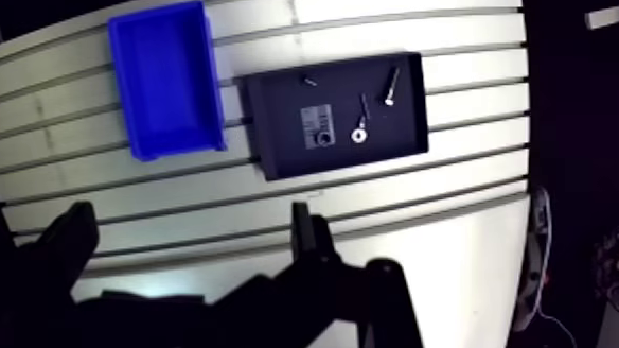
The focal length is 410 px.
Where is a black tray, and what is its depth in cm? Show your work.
Position in the image: (294, 93)
Edges: (332, 63), (349, 165)
Span in pixels = √((349 − 332)² + (165 − 63)²) = 103 px
Actual span ≈ 13.0 cm
Distance = focal length × actual span ÷ span in pixels = 410 × 13.0 ÷ 103 = 51.7 cm
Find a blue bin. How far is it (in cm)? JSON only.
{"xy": [160, 36], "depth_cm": 45.6}
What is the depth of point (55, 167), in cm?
50.2
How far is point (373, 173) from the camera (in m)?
0.522
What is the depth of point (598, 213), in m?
1.589
